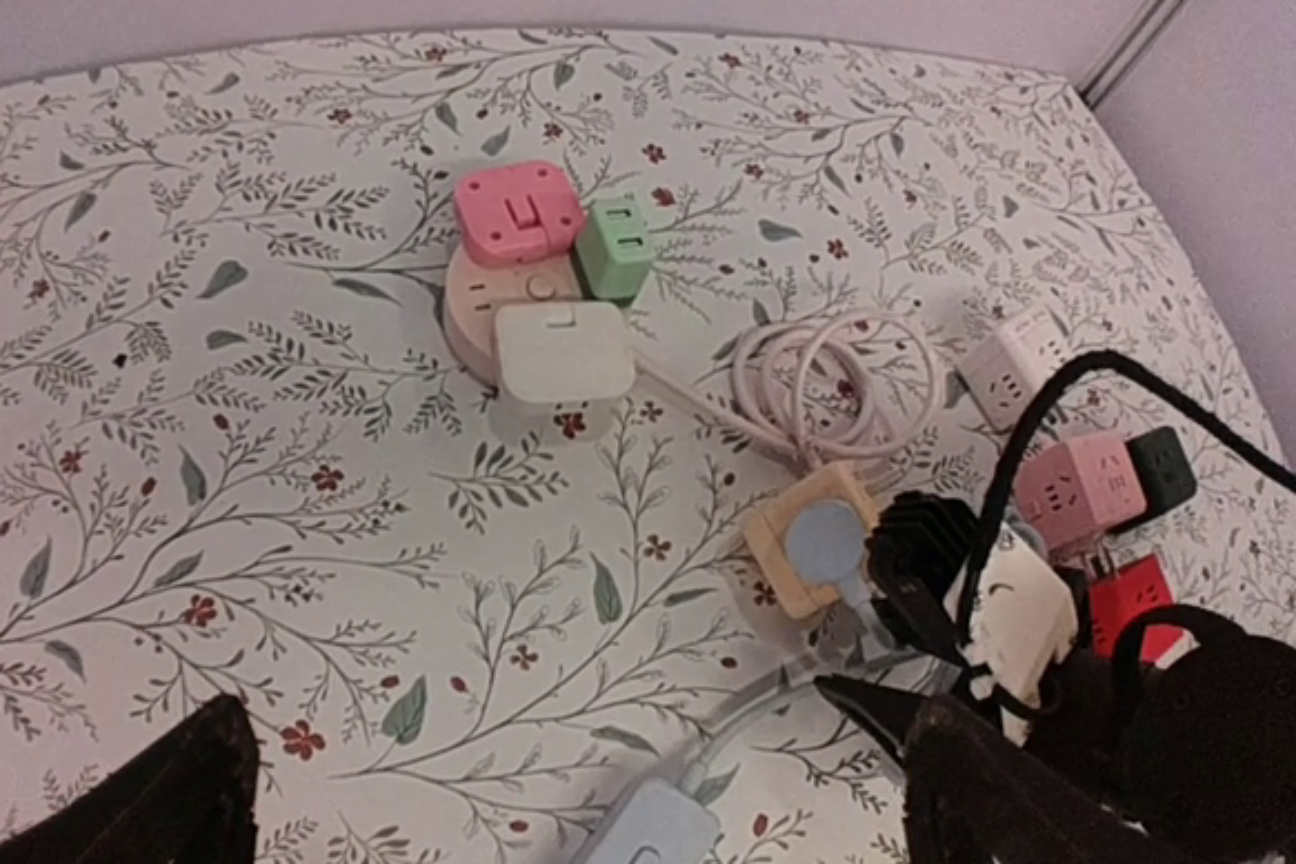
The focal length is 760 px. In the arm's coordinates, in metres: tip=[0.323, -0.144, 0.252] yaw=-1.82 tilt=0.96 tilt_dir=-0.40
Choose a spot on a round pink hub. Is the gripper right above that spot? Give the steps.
Round pink hub: pixel (476, 296)
Spot straight below the gripper: (460, 748)
Offset right in the image ≈ -0.007 m (measured parallel to the ground, though from here the point appears right of the landing spot)
Offset up in the image ≈ 0.219 m
Image right, in the arm's axes = (cos(yaw), sin(yaw)) = (cos(-1.82), sin(-1.82)) = (-0.247, -0.969)
Image up, in the arm's axes = (-sin(yaw), cos(yaw)) = (0.969, -0.247)
Move = offset right * image right + offset up * image up = -0.007 * (-0.247, -0.969) + 0.219 * (0.969, -0.247) = (0.214, -0.047) m
New position = tip + move = (0.323, -0.144) + (0.214, -0.047) = (0.537, -0.191) m
Distance to move = sqrt(0.214^2 + (-0.047)^2) = 0.219 m
Lined up (within 0.02 m)? 0.219 >= 0.02, so no
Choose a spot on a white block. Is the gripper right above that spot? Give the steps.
White block: pixel (561, 352)
Spot straight below the gripper: (460, 748)
Offset right in the image ≈ 0.035 m
Offset up in the image ≈ 0.183 m
Image right, in the arm's axes = (cos(yaw), sin(yaw)) = (cos(-1.82), sin(-1.82)) = (-0.247, -0.969)
Image up, in the arm's axes = (-sin(yaw), cos(yaw)) = (0.969, -0.247)
Move = offset right * image right + offset up * image up = 0.035 * (-0.247, -0.969) + 0.183 * (0.969, -0.247) = (0.169, -0.079) m
New position = tip + move = (0.323, -0.144) + (0.169, -0.079) = (0.492, -0.223) m
Distance to move = sqrt(0.169^2 + (-0.079)^2) = 0.187 m
Lined up (within 0.02 m)? 0.187 >= 0.02, so no
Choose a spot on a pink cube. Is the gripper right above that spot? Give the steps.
Pink cube: pixel (516, 212)
Spot straight below the gripper: (460, 748)
Offset right in the image ≈ 0.009 m
Offset up in the image ≈ 0.264 m
Image right, in the arm's axes = (cos(yaw), sin(yaw)) = (cos(-1.82), sin(-1.82)) = (-0.247, -0.969)
Image up, in the arm's axes = (-sin(yaw), cos(yaw)) = (0.969, -0.247)
Move = offset right * image right + offset up * image up = 0.009 * (-0.247, -0.969) + 0.264 * (0.969, -0.247) = (0.254, -0.074) m
New position = tip + move = (0.323, -0.144) + (0.254, -0.074) = (0.577, -0.218) m
Distance to move = sqrt(0.254^2 + (-0.074)^2) = 0.265 m
Lined up (within 0.02 m)? 0.265 >= 0.02, so no
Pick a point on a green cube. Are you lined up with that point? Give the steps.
Green cube: pixel (616, 247)
Spot straight below the gripper: (460, 748)
Offset right in the image ≈ 0.056 m
Offset up in the image ≈ 0.228 m
Image right, in the arm's axes = (cos(yaw), sin(yaw)) = (cos(-1.82), sin(-1.82)) = (-0.247, -0.969)
Image up, in the arm's axes = (-sin(yaw), cos(yaw)) = (0.969, -0.247)
Move = offset right * image right + offset up * image up = 0.056 * (-0.247, -0.969) + 0.228 * (0.969, -0.247) = (0.207, -0.111) m
New position = tip + move = (0.323, -0.144) + (0.207, -0.111) = (0.530, -0.255) m
Distance to move = sqrt(0.207^2 + (-0.111)^2) = 0.235 m
Lined up (within 0.02 m)? 0.235 >= 0.02, so no
